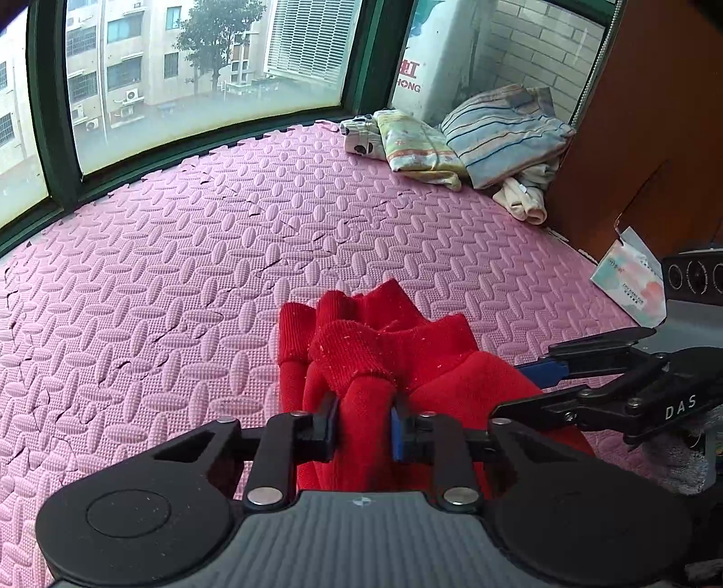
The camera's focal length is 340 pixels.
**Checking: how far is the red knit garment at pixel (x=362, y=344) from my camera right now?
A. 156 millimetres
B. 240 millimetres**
A

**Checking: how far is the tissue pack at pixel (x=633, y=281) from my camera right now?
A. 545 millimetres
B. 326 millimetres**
B

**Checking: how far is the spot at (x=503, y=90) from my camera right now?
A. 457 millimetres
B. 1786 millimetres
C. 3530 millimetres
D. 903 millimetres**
A

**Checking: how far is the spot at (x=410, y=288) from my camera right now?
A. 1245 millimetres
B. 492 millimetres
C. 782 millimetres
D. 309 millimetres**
D

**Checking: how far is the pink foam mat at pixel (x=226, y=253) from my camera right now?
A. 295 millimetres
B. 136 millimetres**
A

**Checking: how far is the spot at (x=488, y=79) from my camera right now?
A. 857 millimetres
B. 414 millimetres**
A

